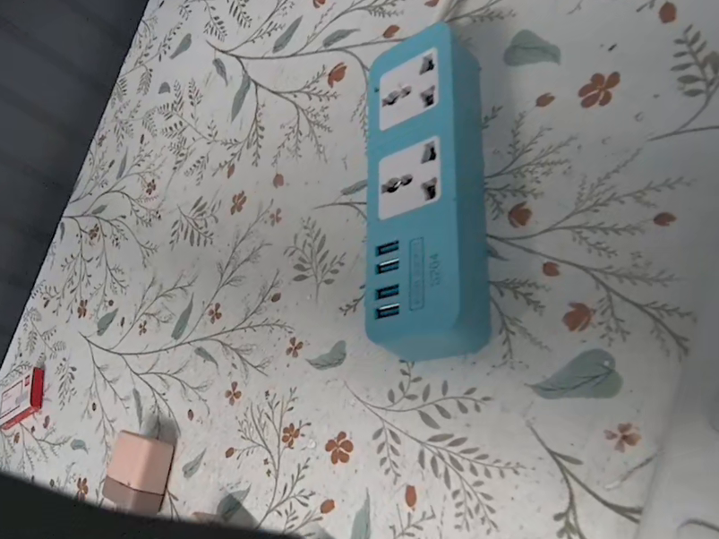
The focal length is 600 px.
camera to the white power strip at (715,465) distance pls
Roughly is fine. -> 8 inches
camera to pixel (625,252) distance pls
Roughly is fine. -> 11 inches
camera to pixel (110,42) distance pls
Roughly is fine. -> 26 inches
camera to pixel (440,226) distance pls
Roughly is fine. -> 12 inches
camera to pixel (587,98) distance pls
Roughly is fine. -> 12 inches
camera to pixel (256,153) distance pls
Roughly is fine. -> 18 inches
